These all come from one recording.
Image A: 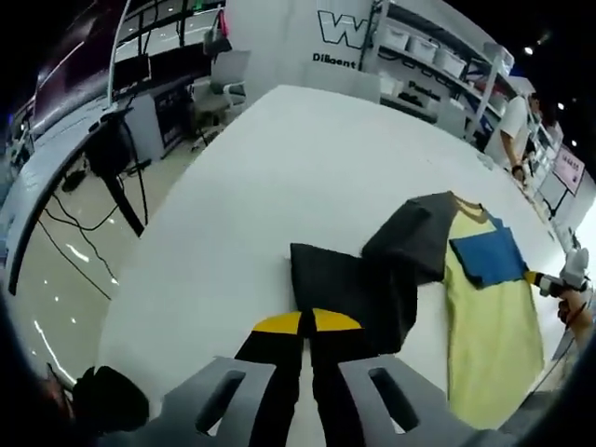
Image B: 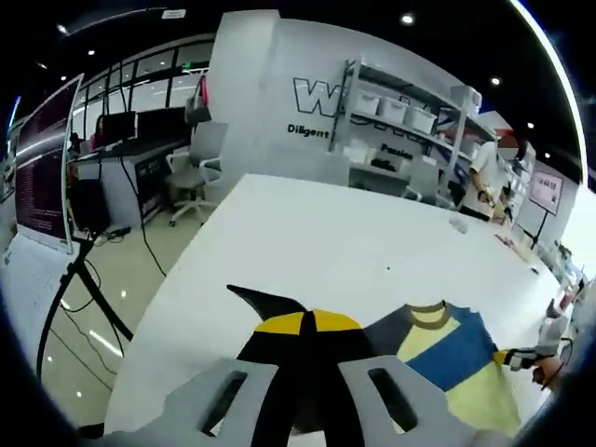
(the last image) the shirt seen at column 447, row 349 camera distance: 23.6 cm.
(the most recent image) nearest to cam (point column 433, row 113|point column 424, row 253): Point column 424, row 253.
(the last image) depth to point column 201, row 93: 167.3 cm.
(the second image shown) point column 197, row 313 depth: 26.4 cm.
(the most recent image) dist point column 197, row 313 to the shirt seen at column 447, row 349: 45.1 cm.
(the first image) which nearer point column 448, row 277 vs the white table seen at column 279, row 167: Point column 448, row 277.
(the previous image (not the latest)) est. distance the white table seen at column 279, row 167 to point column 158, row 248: 20.1 cm.
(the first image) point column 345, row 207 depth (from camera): 24.7 cm.
